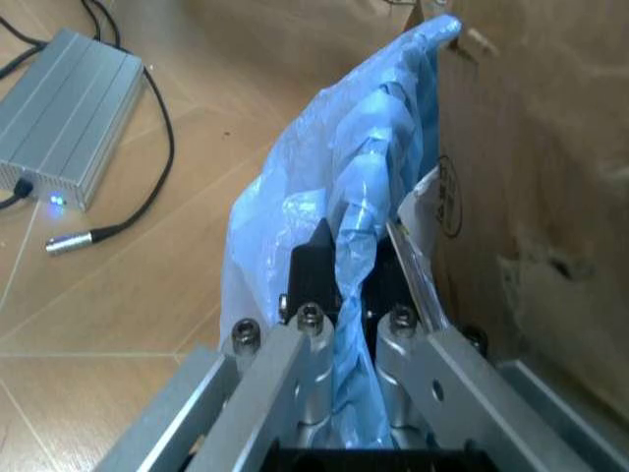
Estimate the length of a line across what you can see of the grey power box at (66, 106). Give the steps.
Physical span ≈ 24.3 cm
Edges: (32, 177), (97, 42)
Span in the image = √((97 − 32)² + (177 − 42)²) = 150 px
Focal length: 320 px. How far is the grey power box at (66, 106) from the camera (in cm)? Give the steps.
Depth = focal length × physical span ÷ span in the image = 320 × 24.3 ÷ 150 = 51.8 cm
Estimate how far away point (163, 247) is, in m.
0.485
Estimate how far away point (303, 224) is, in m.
0.141
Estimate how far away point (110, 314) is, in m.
0.418
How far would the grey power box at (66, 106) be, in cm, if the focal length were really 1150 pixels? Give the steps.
Depth = focal length × physical span ÷ span in the image = 1150 × 24.3 ÷ 150 = 186.3 cm
